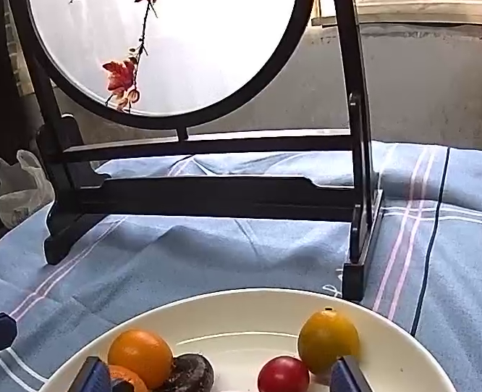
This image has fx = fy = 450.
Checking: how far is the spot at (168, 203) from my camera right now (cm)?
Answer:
46.5 cm
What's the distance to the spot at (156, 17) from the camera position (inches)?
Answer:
15.0 in
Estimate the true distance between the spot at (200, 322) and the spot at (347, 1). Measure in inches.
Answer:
10.4 in
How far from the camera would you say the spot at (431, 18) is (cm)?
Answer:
87.9 cm
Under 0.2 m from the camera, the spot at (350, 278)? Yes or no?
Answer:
no
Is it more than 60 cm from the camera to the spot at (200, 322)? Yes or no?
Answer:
no
